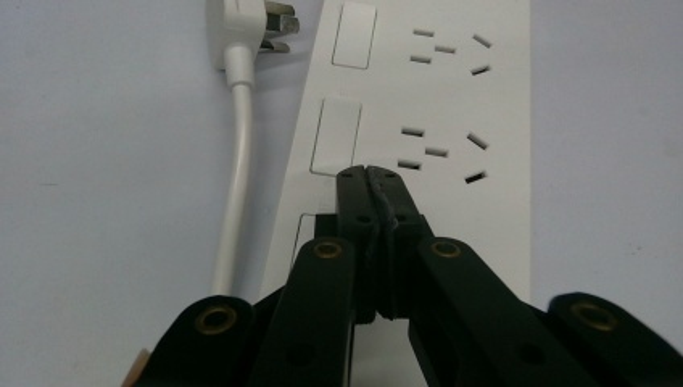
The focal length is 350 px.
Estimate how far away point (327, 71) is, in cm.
13.4
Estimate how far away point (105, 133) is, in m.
0.150
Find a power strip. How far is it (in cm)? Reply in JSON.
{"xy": [451, 104], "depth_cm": 13.2}
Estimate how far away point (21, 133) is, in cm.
14.9
